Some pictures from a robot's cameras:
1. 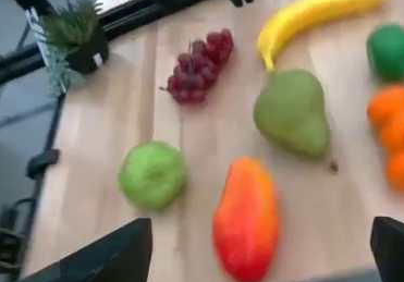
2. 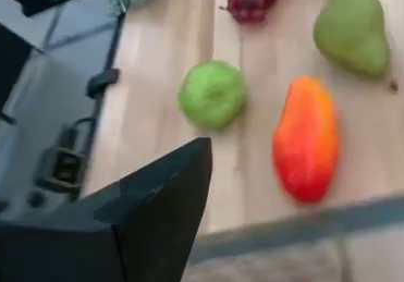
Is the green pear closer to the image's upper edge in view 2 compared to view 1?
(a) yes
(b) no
a
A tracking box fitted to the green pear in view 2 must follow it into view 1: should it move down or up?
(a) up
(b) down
b
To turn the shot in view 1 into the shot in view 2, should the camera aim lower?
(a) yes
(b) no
a
